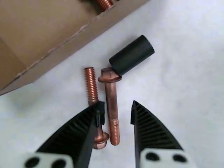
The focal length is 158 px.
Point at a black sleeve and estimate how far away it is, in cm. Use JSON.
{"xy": [132, 55], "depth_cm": 12.8}
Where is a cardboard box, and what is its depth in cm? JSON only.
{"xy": [49, 31], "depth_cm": 14.8}
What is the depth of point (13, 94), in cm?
16.2
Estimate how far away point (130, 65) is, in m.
0.132
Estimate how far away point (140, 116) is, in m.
0.112
